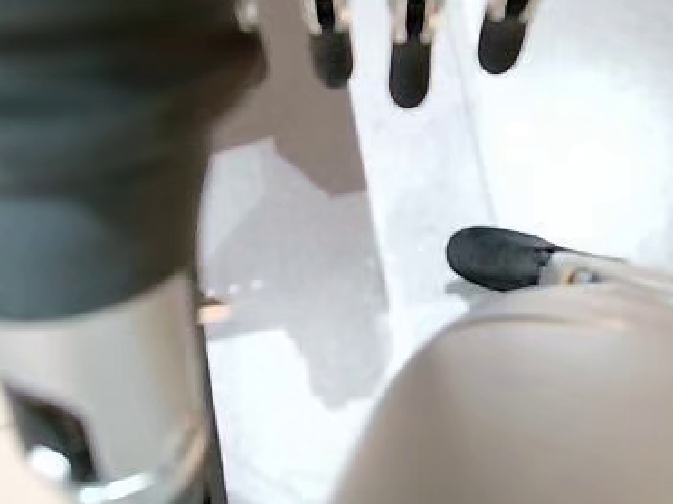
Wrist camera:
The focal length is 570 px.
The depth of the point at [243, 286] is 0.74 meters.
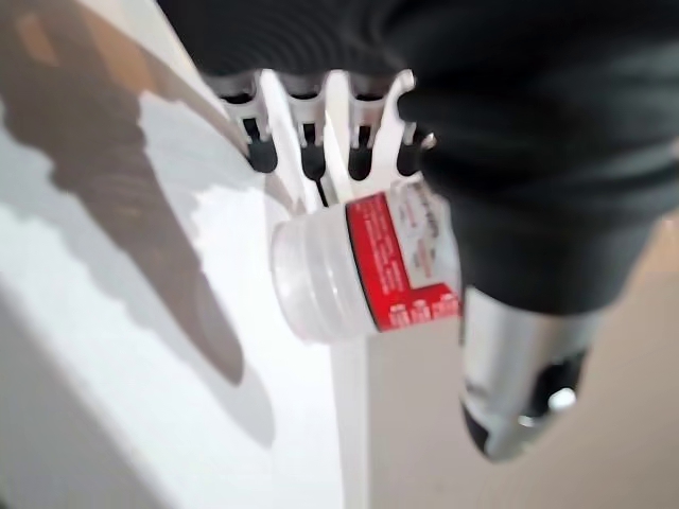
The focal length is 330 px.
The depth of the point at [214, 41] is 0.07 meters.
